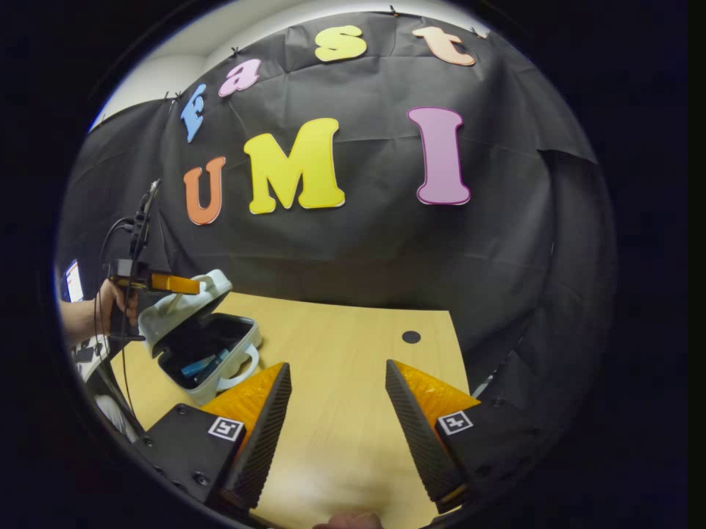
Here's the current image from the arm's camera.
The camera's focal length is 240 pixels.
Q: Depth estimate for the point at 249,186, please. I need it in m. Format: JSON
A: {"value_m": 0.730}
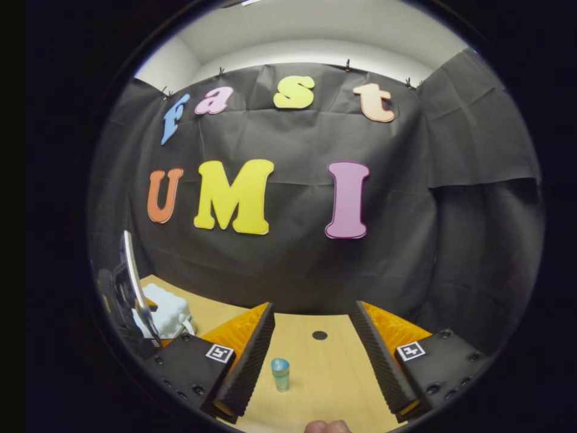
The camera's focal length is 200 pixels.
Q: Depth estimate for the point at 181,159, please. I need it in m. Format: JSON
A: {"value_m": 0.740}
